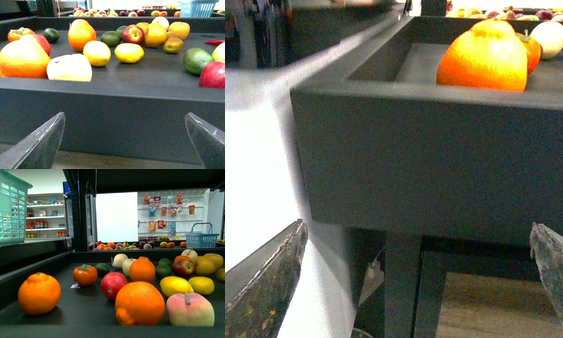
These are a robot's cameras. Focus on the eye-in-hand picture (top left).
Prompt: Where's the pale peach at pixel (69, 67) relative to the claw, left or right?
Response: Looks like left.

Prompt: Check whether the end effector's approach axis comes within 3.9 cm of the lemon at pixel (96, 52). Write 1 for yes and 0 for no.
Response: 0

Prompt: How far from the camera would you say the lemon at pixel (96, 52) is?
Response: Approximately 35.1 cm.

